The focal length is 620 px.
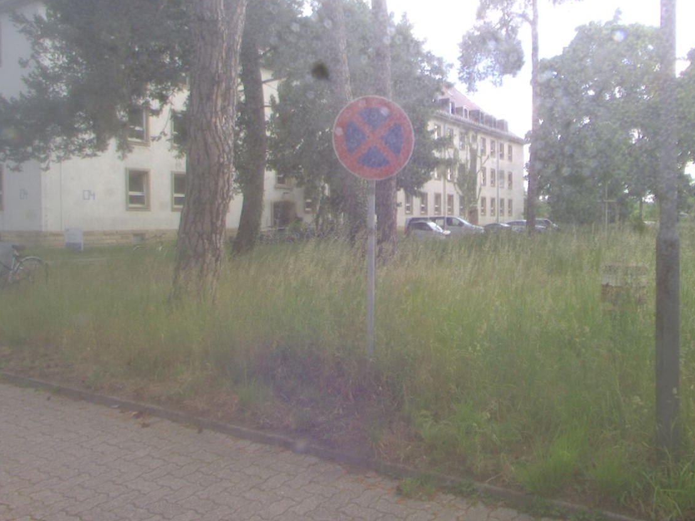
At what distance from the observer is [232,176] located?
7.32m

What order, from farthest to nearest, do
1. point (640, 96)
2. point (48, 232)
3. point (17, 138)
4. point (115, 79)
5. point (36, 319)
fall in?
point (640, 96), point (48, 232), point (17, 138), point (115, 79), point (36, 319)

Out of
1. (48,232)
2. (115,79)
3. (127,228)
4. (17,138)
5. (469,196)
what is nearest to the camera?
(115,79)

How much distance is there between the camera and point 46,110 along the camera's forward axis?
1665cm

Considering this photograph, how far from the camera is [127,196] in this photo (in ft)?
112

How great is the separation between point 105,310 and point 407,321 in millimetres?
3611

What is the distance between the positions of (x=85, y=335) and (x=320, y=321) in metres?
2.80

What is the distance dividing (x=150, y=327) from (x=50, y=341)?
1.65 meters

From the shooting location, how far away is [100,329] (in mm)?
6618

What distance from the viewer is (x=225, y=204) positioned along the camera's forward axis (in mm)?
7232

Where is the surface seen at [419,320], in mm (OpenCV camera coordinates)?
(587, 464, 4998)

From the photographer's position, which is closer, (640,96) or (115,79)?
(115,79)

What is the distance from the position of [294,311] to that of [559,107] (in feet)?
149

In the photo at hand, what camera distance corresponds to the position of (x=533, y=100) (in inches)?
1230

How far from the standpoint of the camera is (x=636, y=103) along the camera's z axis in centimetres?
4889

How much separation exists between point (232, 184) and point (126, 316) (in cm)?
183

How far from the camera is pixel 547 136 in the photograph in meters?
46.5

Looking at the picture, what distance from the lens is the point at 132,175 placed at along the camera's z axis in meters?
34.7

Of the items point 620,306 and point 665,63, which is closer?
point 665,63

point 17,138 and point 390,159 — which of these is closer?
point 390,159

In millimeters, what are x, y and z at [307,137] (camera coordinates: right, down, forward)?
(-2154, -6557, 33970)

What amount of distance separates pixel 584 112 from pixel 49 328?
4540cm

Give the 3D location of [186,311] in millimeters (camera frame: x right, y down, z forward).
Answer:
(-1534, 464, 6100)
